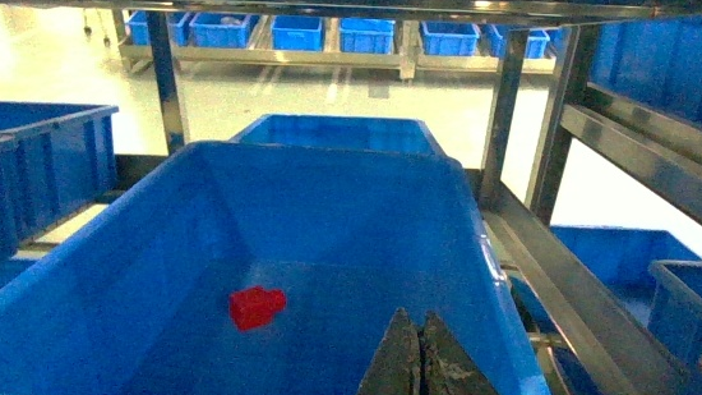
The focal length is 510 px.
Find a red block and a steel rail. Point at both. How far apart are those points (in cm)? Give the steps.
Red block: at (257, 306), depth: about 56.1 cm
Steel rail: at (613, 148), depth: about 81.9 cm
Gap in the image plane: about 55.7 cm
Depth gap = 81.9 - 56.1 = 25.8 cm
Straight-line distance = sqrt(gap in the image plane^2 + depth gap^2) = sqrt(55.7^2 + 25.8^2) = 61.4 cm
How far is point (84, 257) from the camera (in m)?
0.389
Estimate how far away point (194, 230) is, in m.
0.611
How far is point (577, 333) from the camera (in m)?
0.637
